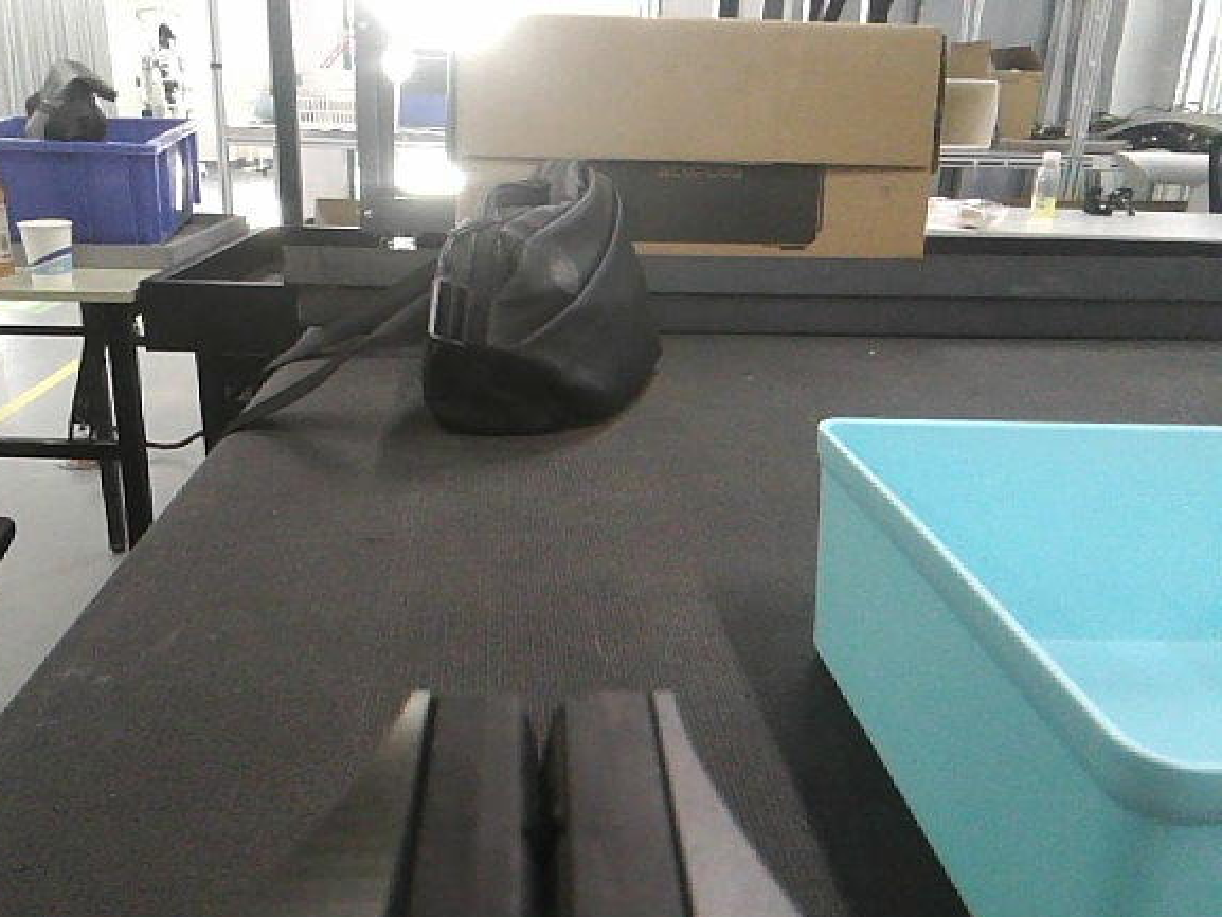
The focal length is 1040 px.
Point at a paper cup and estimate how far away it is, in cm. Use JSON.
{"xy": [47, 238], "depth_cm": 163.9}
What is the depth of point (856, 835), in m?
0.344
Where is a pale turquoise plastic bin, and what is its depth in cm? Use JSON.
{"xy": [1021, 572], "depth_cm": 47.0}
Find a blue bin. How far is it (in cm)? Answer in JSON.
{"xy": [117, 170], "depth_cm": 176.1}
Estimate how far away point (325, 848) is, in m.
0.086
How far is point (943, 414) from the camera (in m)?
0.863
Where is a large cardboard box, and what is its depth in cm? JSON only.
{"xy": [748, 136], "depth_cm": 118.1}
